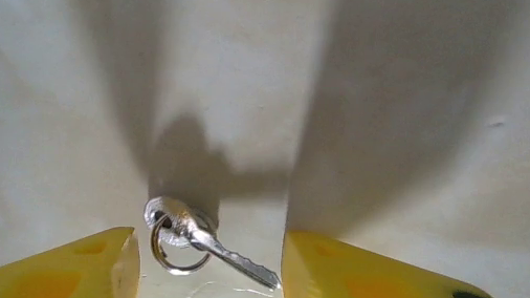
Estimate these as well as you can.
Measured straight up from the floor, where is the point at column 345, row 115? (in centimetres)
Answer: Roughly 0.0 centimeters.
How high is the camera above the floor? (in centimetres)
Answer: Roughly 8.7 centimeters.
